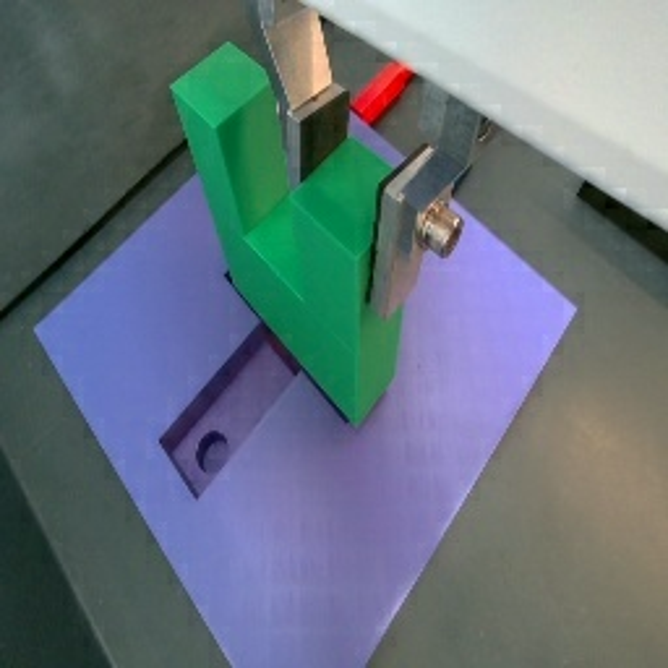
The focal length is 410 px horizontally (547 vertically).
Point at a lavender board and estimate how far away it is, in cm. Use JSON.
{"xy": [309, 541], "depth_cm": 19.9}
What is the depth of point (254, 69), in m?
0.16
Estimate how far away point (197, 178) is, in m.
0.28
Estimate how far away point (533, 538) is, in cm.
24.6
